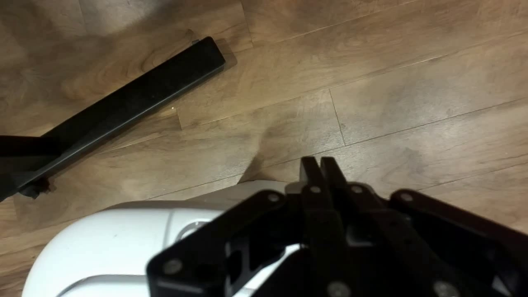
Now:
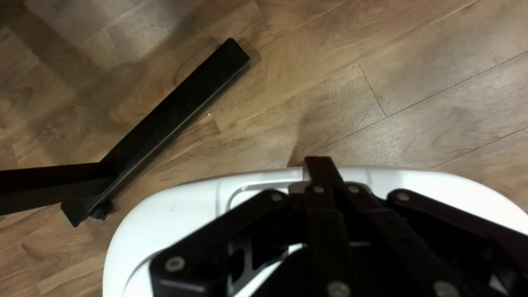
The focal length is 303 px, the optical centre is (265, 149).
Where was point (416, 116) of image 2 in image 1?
[372, 149]
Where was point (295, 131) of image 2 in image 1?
[257, 142]
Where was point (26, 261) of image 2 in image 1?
out of view
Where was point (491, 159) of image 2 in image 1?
hidden
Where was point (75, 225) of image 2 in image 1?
[1, 199]
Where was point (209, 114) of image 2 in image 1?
[173, 107]
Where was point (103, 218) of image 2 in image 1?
[34, 197]
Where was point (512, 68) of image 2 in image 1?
[461, 123]
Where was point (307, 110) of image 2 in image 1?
[272, 124]
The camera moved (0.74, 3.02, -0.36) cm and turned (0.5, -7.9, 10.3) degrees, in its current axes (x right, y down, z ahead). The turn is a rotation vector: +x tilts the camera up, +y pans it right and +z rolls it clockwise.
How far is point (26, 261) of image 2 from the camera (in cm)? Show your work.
In image 1: out of view, so can't triangulate
Depth by eye ≈ 99.0 cm
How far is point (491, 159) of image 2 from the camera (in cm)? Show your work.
In image 1: hidden, so can't triangulate
Depth by eye ≈ 69.4 cm
